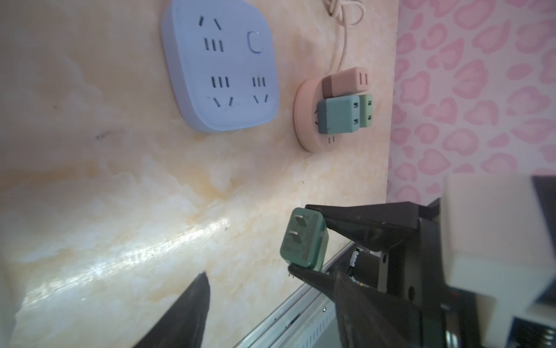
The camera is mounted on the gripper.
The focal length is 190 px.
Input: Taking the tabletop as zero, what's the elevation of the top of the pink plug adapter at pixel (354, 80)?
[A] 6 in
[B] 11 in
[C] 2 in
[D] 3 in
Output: D
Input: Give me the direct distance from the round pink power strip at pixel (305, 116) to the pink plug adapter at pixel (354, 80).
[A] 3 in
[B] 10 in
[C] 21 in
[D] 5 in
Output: A
